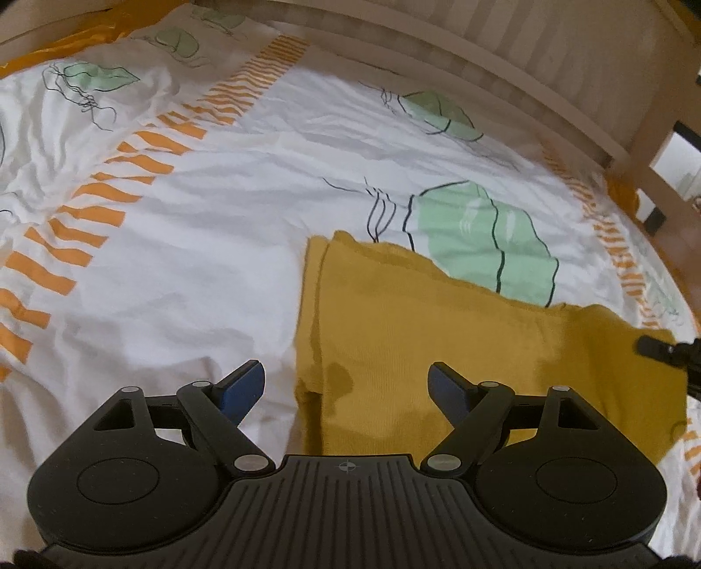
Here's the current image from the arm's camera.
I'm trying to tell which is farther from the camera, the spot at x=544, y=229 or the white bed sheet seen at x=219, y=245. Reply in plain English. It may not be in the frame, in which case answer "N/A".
It would be the spot at x=544, y=229.

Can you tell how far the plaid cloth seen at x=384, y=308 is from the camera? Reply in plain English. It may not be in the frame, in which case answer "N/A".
N/A

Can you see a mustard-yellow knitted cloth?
yes

